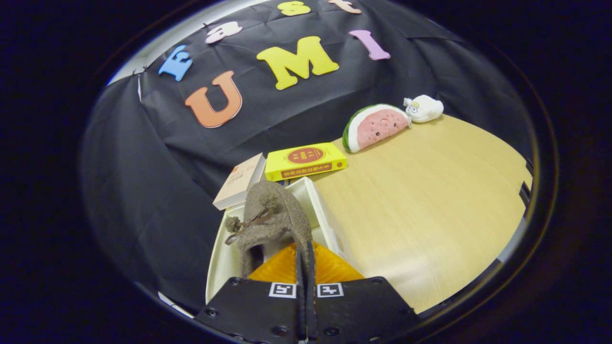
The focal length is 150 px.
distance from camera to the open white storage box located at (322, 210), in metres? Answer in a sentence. The camera sees the open white storage box located at (322, 210) at a depth of 0.184 m.
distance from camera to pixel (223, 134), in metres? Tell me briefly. The camera sees pixel (223, 134) at a depth of 0.723 m.
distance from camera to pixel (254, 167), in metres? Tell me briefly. The camera sees pixel (254, 167) at a depth of 0.552 m.
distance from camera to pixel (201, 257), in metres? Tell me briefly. The camera sees pixel (201, 257) at a depth of 0.628 m.
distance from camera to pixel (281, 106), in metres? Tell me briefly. The camera sees pixel (281, 106) at a depth of 0.702 m.
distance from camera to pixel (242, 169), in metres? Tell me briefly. The camera sees pixel (242, 169) at a depth of 0.604 m.
